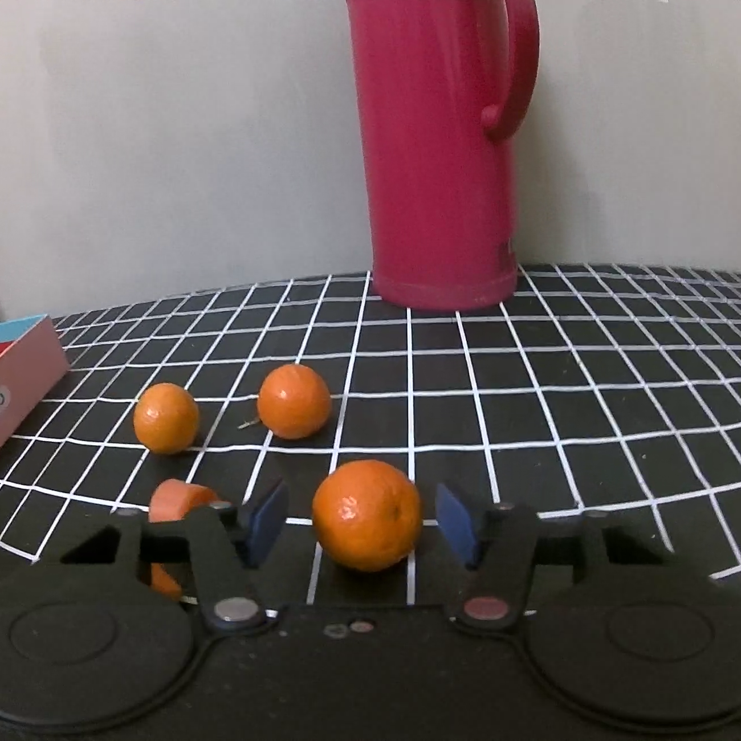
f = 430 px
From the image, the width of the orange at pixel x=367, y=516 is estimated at 3.9 centimetres.
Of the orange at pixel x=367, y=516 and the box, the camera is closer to the orange.
